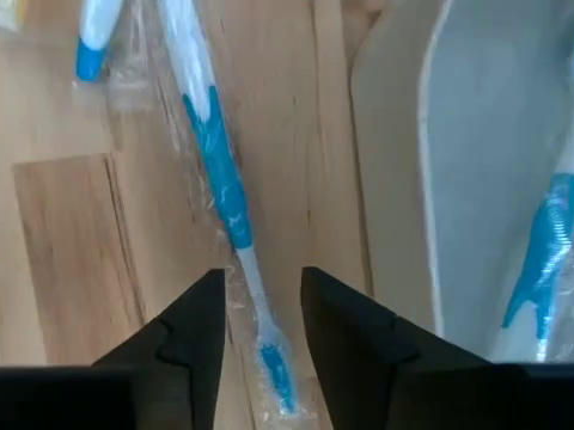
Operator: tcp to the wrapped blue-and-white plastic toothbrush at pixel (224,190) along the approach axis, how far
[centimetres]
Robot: Something like 3.9 cm.
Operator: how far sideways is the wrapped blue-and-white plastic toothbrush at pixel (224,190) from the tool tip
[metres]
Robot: 0.014 m left, approximately.
